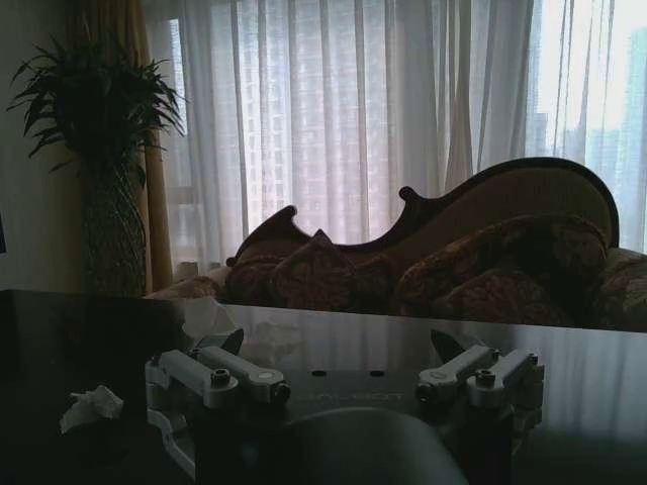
The spot at pixel (490, 191) is it farther from camera than the spot at pixel (26, 282)? Yes or no? Answer: No.
Tell me how far into the scene the spot at pixel (419, 312) sits, measured from the camera. Answer: 1.40m.
how far is the spot at pixel (228, 139) from the spot at pixel (419, 312) in real life Answer: 1.72m.
How much farther from the viewer is the spot at pixel (228, 139) than the spot at pixel (532, 288)? Answer: 1.28m.
how far away is the spot at pixel (160, 61) from the camera in this shot Answer: 2.57m.
